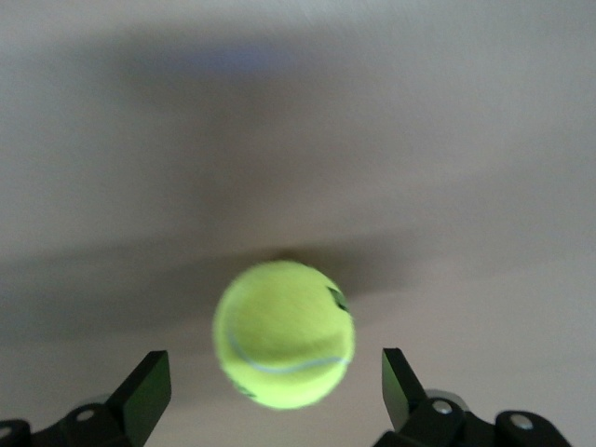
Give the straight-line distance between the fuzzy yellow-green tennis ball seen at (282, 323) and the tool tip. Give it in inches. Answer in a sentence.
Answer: The fuzzy yellow-green tennis ball seen at (282, 323) sits 0.8 in from the gripper's fingertips.
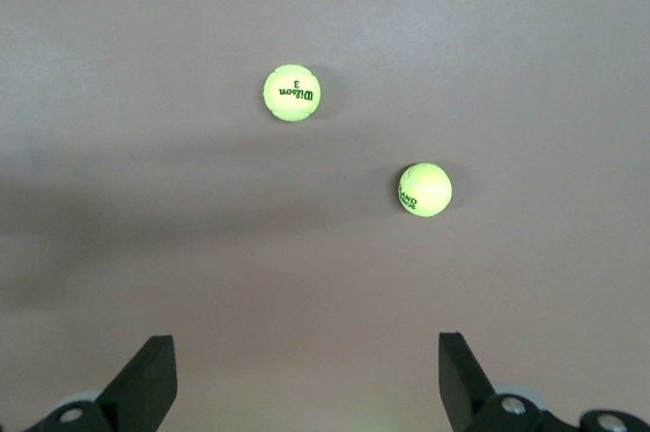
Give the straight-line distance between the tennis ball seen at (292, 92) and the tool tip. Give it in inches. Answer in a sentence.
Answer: The tennis ball seen at (292, 92) sits 15.4 in from the gripper's fingertips.
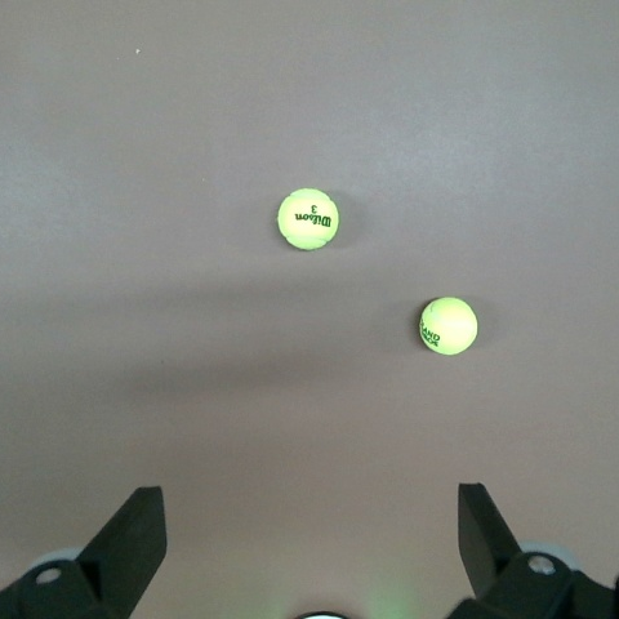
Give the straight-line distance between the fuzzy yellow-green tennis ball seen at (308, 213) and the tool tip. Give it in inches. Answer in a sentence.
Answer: The fuzzy yellow-green tennis ball seen at (308, 213) sits 16.3 in from the gripper's fingertips.
